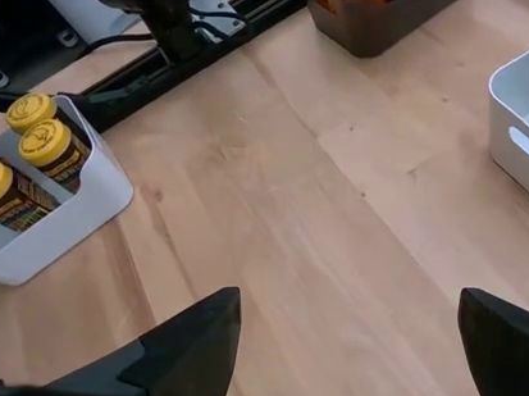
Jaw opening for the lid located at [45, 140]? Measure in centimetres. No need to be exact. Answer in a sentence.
Side to side, the width of the lid located at [45, 140] is about 5 cm.
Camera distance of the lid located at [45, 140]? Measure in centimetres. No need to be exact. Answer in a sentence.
The image puts the lid located at [45, 140] at a depth of 40 cm.
